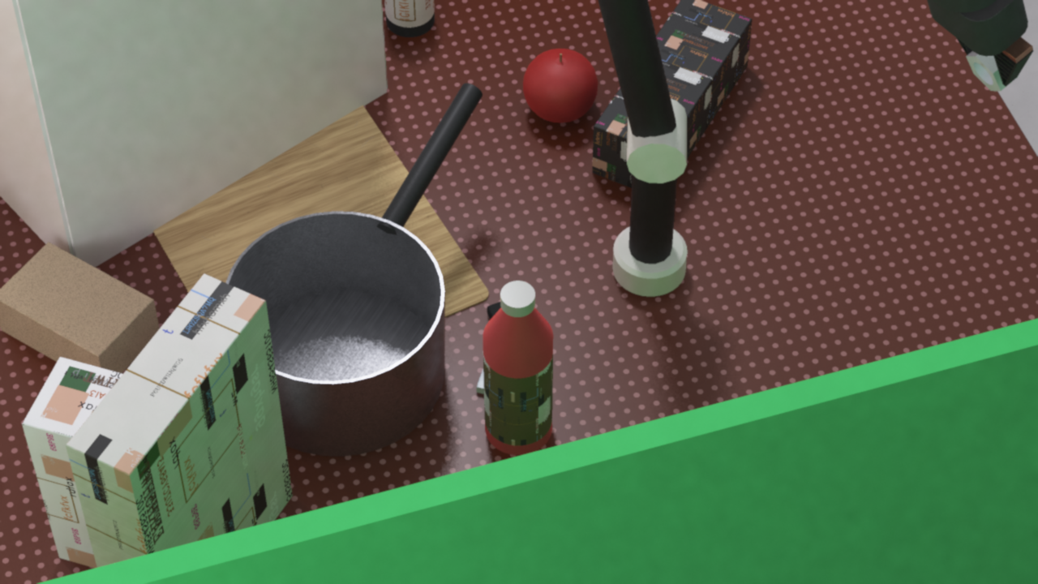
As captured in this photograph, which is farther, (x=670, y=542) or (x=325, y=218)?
(x=325, y=218)

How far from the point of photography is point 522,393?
2.14 meters

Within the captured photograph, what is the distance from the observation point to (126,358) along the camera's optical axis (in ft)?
7.43

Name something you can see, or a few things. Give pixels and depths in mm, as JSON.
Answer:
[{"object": "bottle", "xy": [518, 373], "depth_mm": 2114}]

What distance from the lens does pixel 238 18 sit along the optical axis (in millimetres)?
2266

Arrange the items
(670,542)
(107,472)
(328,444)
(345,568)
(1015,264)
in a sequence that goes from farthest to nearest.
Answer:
(1015,264)
(328,444)
(107,472)
(670,542)
(345,568)

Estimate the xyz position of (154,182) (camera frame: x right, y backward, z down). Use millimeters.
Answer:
(-352, -2334, -105)

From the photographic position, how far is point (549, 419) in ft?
7.21

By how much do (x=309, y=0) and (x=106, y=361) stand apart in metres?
0.40

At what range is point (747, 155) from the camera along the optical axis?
8.013 ft

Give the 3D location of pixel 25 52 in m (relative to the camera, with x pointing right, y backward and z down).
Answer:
(-0.431, -2.108, -0.209)

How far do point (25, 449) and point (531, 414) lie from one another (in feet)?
1.54

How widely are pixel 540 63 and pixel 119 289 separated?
487mm

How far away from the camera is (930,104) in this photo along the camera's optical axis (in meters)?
2.49

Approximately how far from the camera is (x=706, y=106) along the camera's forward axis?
7.979ft

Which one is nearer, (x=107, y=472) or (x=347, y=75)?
(x=107, y=472)

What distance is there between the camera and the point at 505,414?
2165 mm

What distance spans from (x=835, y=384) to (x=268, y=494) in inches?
28.42
